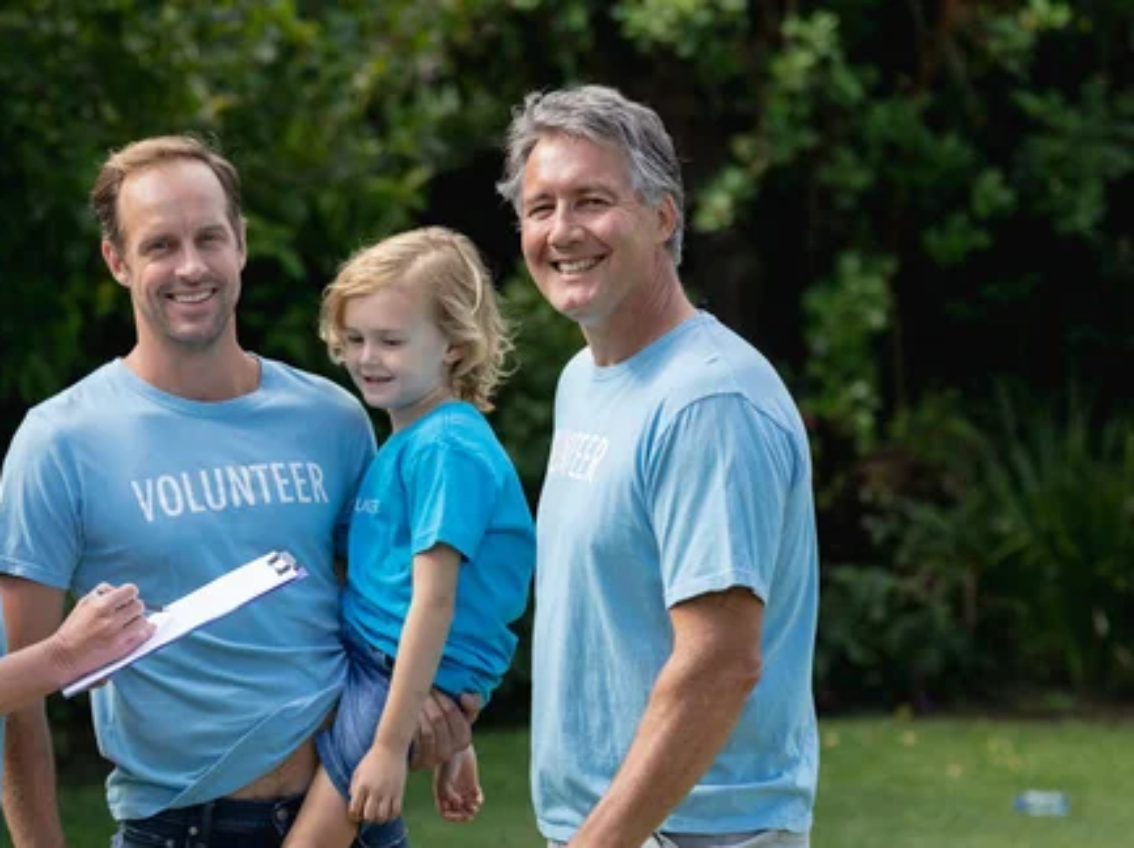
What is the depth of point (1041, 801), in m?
8.617
